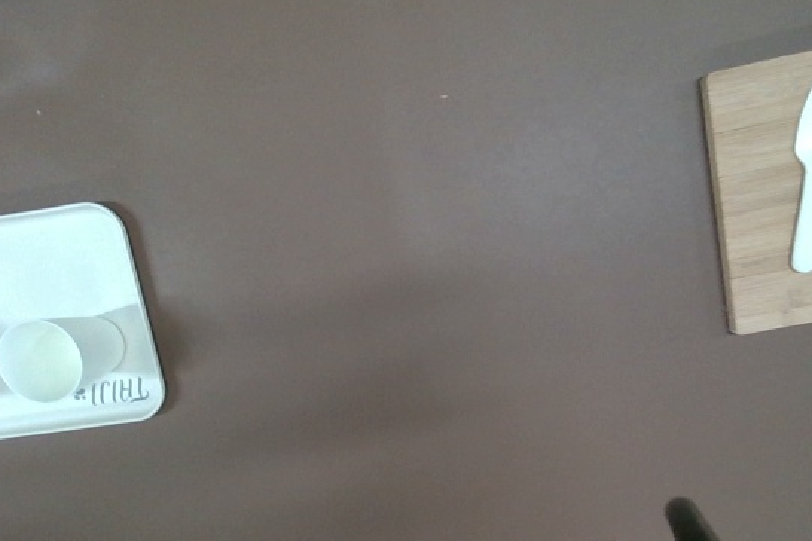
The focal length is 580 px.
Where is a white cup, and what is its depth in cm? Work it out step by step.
Position in the image: (46, 358)
Edges: (58, 320), (63, 397)
Apparent span = √((63 - 58)² + (397 - 320)²) = 77 px
Real span ≈ 7.2 cm
Depth = focal length · real span / apparent span = 580 · 7.2 / 77 = 54.2 cm
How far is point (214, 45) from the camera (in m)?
0.523
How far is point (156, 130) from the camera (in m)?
0.539
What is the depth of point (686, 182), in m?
0.530
